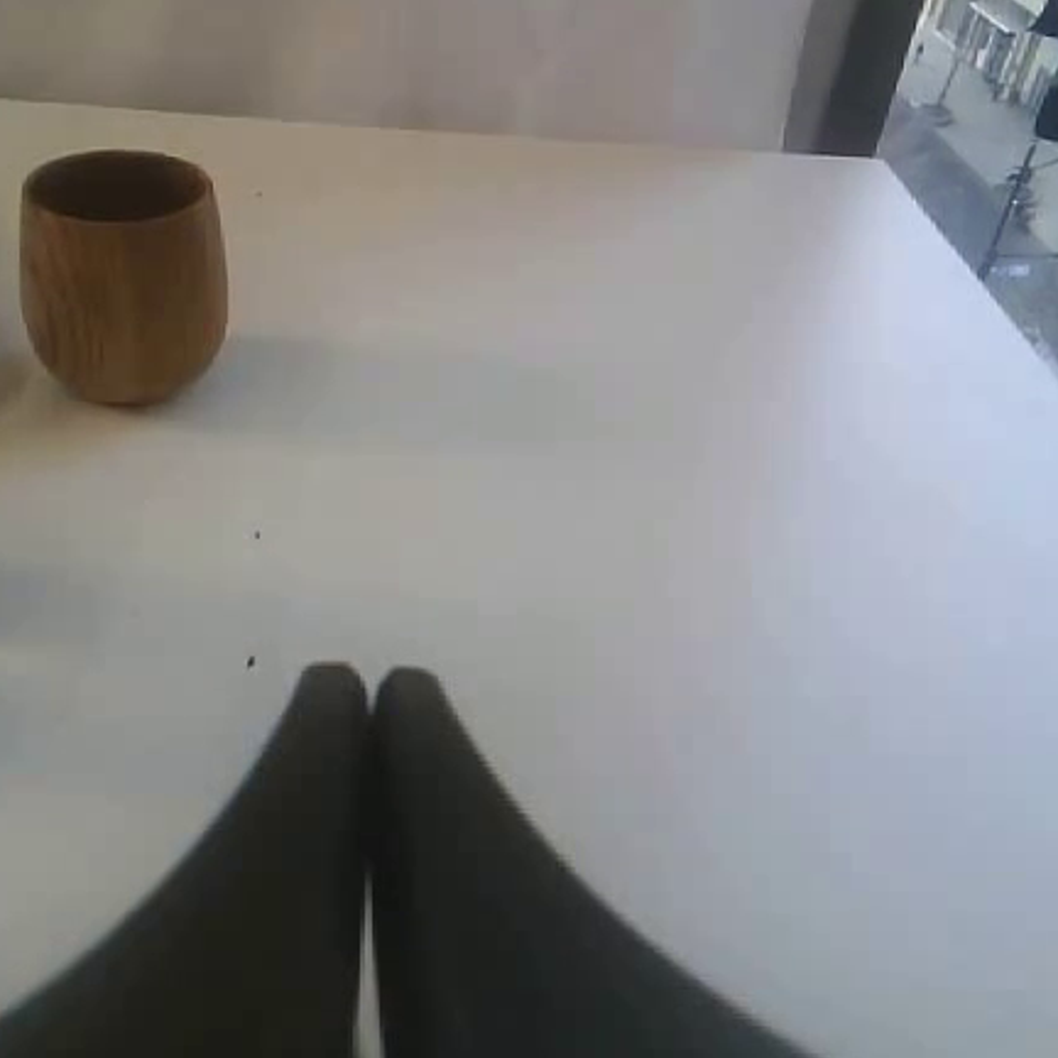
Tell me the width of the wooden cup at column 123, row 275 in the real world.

7.4 cm

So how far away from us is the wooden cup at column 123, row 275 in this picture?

41.9 cm

